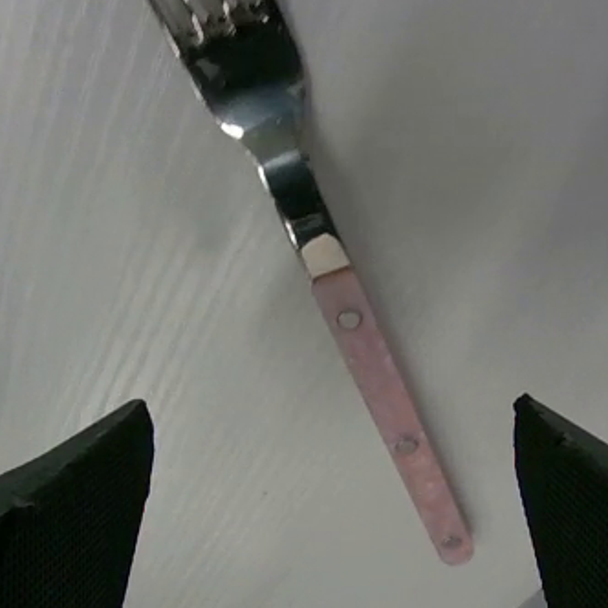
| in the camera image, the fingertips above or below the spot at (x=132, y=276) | Below. |
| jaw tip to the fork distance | 8.9 centimeters. |
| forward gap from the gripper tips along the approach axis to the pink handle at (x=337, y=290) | 3.8 centimeters. |
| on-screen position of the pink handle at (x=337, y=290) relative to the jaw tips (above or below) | Above. |
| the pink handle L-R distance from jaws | Right: 0.2 centimeters. |
